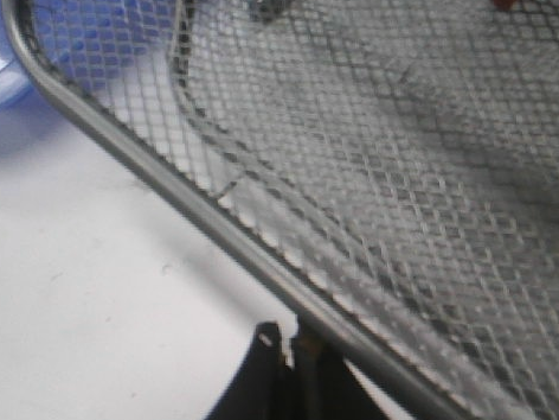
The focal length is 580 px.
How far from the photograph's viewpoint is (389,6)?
0.211m

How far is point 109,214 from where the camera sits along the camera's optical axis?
20.4cm

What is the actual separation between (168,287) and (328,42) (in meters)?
0.104

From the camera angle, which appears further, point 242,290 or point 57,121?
point 57,121

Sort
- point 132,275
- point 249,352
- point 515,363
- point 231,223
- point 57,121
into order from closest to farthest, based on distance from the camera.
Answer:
1. point 249,352
2. point 231,223
3. point 515,363
4. point 132,275
5. point 57,121

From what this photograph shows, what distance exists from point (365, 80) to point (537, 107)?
2.26 inches

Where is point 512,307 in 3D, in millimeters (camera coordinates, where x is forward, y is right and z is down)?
(174, 70, 29)

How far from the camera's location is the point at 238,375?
3.63 inches

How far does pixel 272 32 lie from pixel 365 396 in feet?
0.535

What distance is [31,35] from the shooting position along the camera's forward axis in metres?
0.147

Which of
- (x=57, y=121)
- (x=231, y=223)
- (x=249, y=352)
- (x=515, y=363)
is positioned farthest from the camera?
(x=57, y=121)

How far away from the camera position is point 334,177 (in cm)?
19.7

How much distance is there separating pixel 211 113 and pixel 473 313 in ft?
0.369

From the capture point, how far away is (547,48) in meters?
0.196

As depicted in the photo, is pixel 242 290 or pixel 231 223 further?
pixel 242 290

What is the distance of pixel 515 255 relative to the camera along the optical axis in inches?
7.03

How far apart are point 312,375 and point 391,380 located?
22 mm

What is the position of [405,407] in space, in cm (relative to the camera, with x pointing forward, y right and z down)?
(10.7, 2.3, 3.6)

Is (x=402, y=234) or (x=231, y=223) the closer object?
(x=231, y=223)

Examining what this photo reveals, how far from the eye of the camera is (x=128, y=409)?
0.589ft

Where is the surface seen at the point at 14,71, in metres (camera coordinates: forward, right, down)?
(0.208, -0.093, -0.049)

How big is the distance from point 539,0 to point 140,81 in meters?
0.143

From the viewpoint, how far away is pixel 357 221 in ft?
0.624
